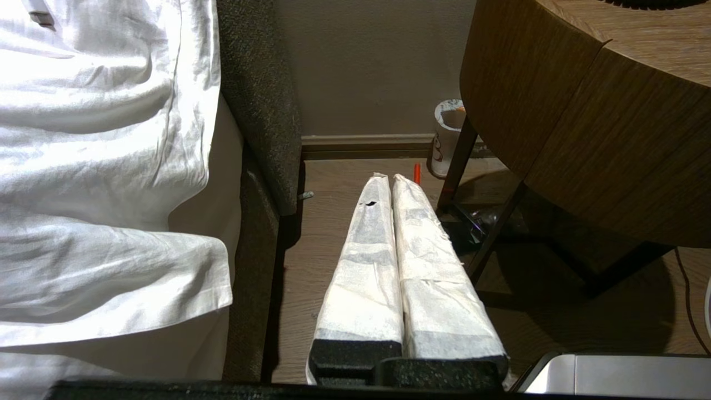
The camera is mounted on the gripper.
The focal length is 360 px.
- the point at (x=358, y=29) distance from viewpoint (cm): 67.9
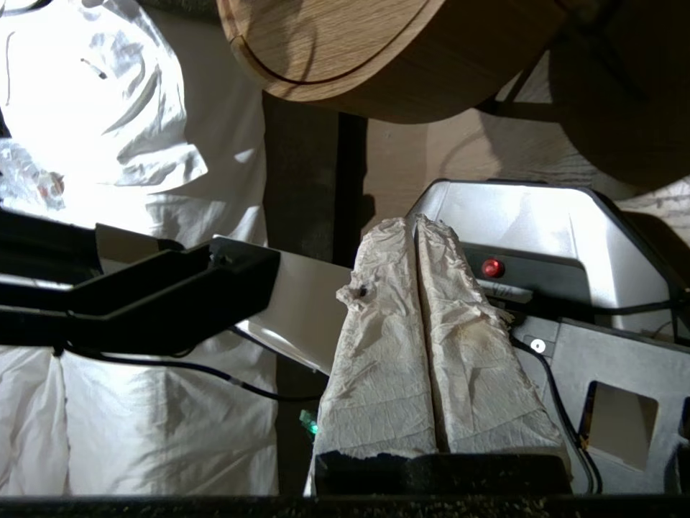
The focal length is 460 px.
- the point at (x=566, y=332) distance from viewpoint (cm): 40.7
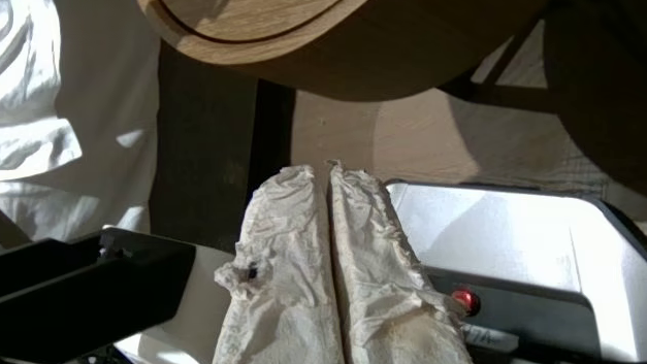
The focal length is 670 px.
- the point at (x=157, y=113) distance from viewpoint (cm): 100.1
